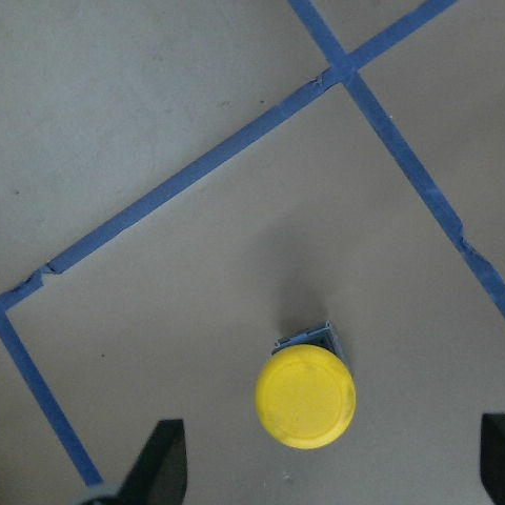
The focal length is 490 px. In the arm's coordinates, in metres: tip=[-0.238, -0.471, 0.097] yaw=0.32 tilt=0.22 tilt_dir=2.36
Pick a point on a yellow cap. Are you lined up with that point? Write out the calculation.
Yellow cap: at (306, 397)
Going straight down, the gripper lands at: (333, 407)
Offset right in the picture ~ -0.011 m
Offset up in the picture ~ 0.005 m
Picture right, in the arm's axes = (cos(yaw), sin(yaw)) = (cos(0.32), sin(0.32)) = (0.949, 0.315)
Picture up, in the arm's axes = (-sin(yaw), cos(yaw)) = (-0.315, 0.949)
Move = offset right * picture right + offset up * picture up = -0.011 * (0.949, 0.315) + 0.005 * (-0.315, 0.949) = (-0.012, 0.001) m
Target = tip + move = (-0.238, -0.471) + (-0.012, 0.001) = (-0.250, -0.470) m
Length of the move = sqrt((-0.012)**2 + 0.001**2) = 0.012 m
Lined up (within 0.02 m)? 0.012 < 0.02, so yes
